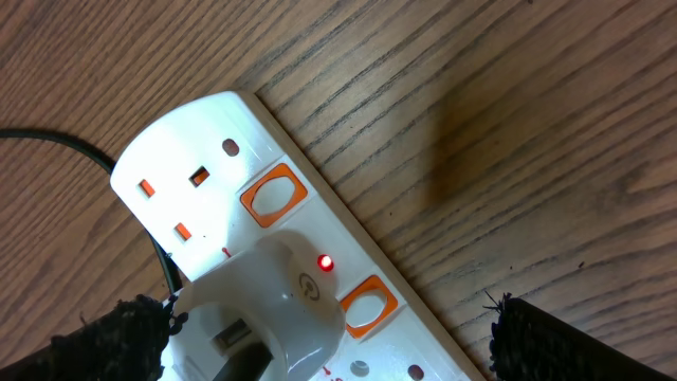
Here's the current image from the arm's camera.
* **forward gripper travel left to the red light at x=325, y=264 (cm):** 3.2
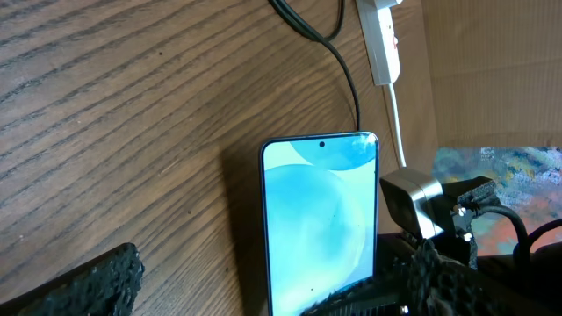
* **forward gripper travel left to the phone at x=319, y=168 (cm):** 8.0
